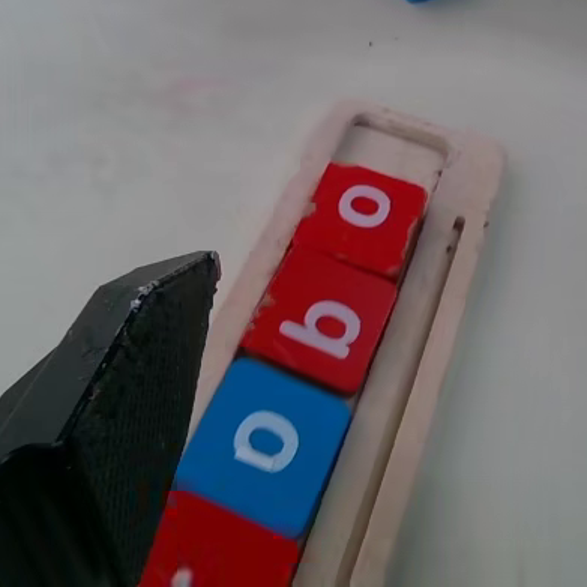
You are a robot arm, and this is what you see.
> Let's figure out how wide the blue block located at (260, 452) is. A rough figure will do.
To grasp the blue block located at (260, 452), the gripper must open about 3 centimeters.
